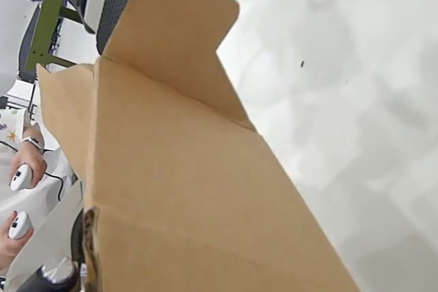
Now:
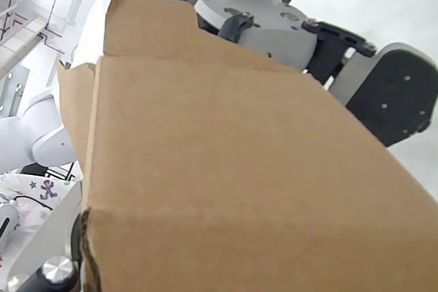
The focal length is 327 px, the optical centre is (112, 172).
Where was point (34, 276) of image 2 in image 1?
on the gripper
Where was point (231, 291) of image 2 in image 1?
moved
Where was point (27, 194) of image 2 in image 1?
out of view
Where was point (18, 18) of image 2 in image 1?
out of view
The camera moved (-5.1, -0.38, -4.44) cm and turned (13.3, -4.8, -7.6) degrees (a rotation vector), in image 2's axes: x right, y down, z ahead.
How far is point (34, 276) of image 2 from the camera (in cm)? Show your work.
In image 1: it moves with the camera, so can't triangulate
Depth by eye ≈ 8.2 cm
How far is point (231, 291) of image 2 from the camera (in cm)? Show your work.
In image 1: it moved, so can't triangulate
Depth by eye ≈ 5.5 cm
